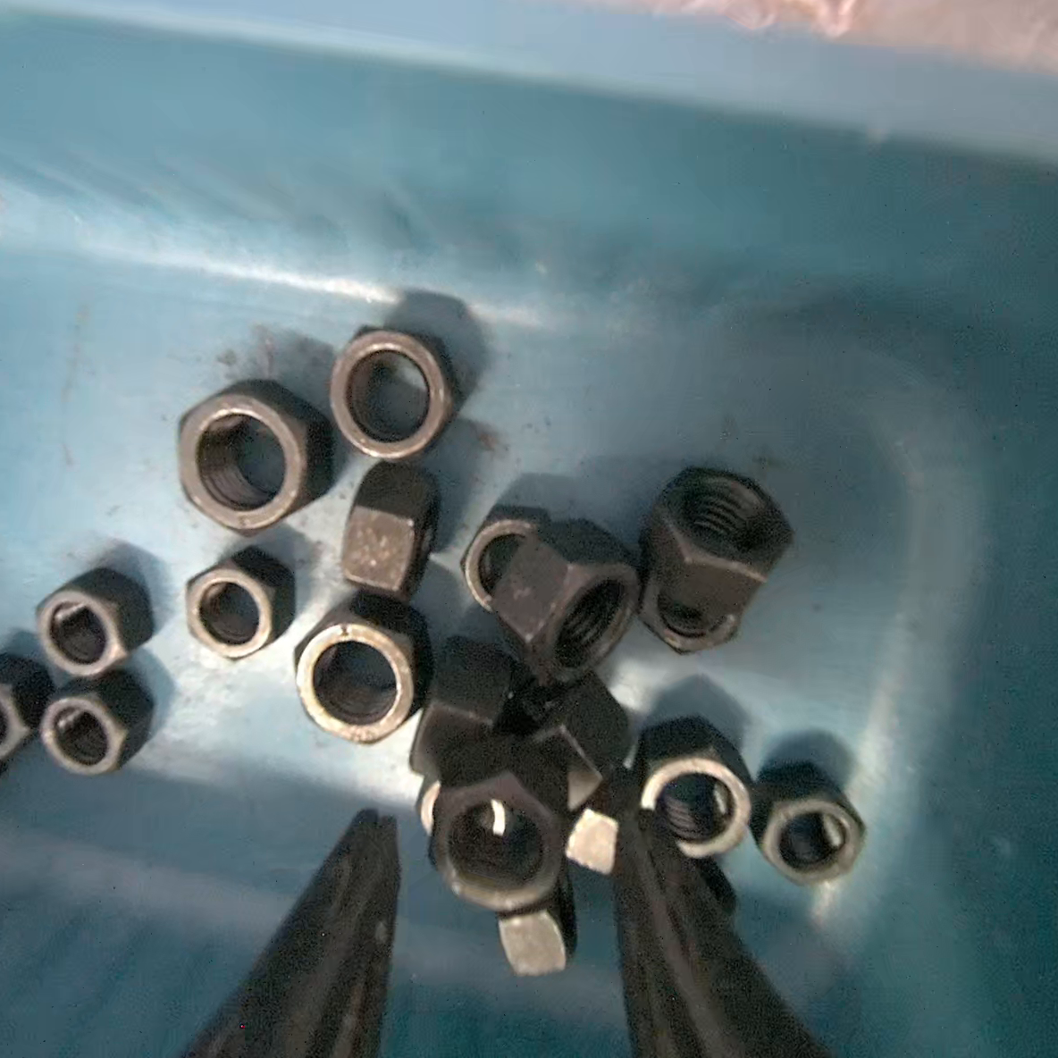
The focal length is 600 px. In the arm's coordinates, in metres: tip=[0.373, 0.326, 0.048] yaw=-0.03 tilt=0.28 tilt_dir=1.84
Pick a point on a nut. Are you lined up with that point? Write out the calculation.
Nut: pixel (490, 844)
Spot straight below the gripper: (500, 852)
Offset right in the image: about -0.002 m
Offset up in the image: about 0.000 m
Image right, in the arm's axes = (cos(yaw), sin(yaw)) = (cos(-0.03), sin(-0.03)) = (1.000, -0.030)
Image up, in the arm's axes = (-sin(yaw), cos(yaw)) = (0.030, 1.000)
Move = offset right * image right + offset up * image up = -0.002 * (1.000, -0.030) + 0.000 * (0.030, 1.000) = (-0.002, 0.000) m
New position = tip + move = (0.373, 0.326) + (-0.002, 0.000) = (0.371, 0.326) m
Distance to move = sqrt((-0.002)^2 + 0.000^2) = 0.002 m
Lined up (within 0.02 m)? 0.002 < 0.02, so yes
